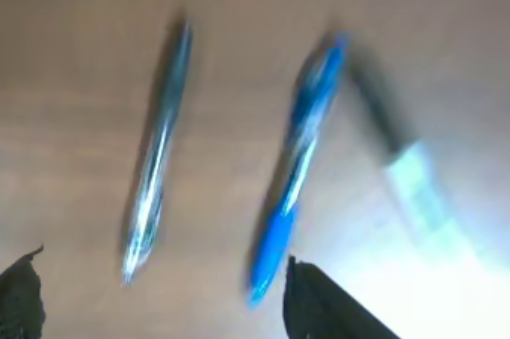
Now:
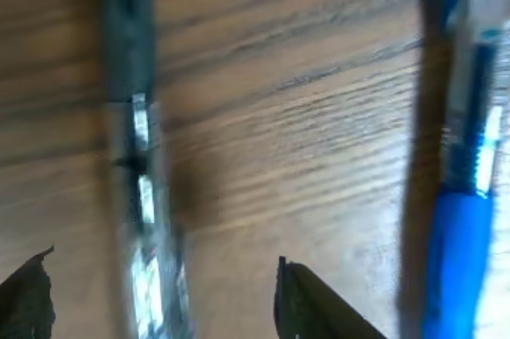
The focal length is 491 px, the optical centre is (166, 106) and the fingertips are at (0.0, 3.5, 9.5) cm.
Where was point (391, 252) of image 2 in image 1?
[246, 234]
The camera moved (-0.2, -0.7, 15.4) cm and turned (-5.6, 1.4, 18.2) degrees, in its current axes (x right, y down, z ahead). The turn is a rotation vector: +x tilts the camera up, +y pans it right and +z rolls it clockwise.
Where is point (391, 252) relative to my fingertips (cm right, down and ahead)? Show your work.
In image 1: (246, 234)
Lens distortion: small
With the camera's turn undone = (246, 234) rotated by (5.6, -1.4, -18.2) degrees = (260, 156)
Disparity in x = 260 - 391 = -131 px
Pixels from centre = 260 - 166 = 94 px
Depth = (focal length * move right - pixels from centre * move ahead) / disparity = (491 * (-0.2) - 94 * 15.4) / (-131) = (-98.2 - 1447.6) / (-131) = -1545.8 / (-131) = 11.8 cm
Right of the camera = (x - centre x) * depth / focal length = (391 - 166) * 11.8 / 491 = 5.4 cm
Down from the camera = (y - centre y) * depth / focal length = (252 - 106) * 11.8 / 491 = 3.5 cm
Offset = (right, down, depth) - fingertips = (5.4, 3.5, 11.8) - (0.0, 3.5, 9.5) = (5.4, 0.0, 2.3) cm
Between the fingers? no
